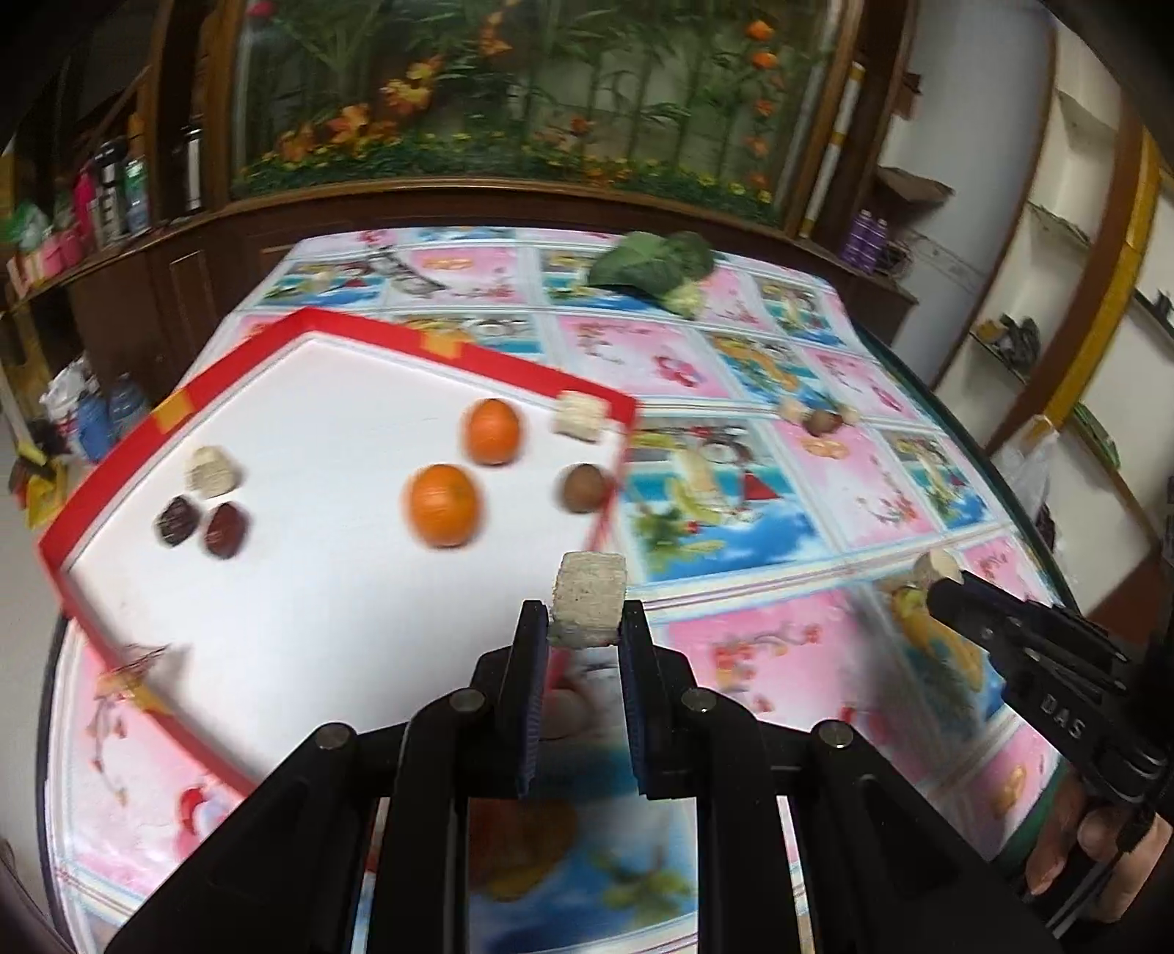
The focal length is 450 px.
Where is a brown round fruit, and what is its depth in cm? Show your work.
Pixel: (582, 487)
Endpoints: (573, 514), (596, 465)
Apparent span = √((596 - 573)² + (514 - 465)²) = 54 px
True span ≈ 2.5 cm
Depth = focal length × true span / apparent span = 450 × 2.5 / 54 = 20.8 cm
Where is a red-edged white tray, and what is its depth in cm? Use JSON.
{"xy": [330, 601], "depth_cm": 15.6}
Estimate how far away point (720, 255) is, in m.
0.51
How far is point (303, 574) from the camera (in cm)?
15.9
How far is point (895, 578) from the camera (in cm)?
23.0
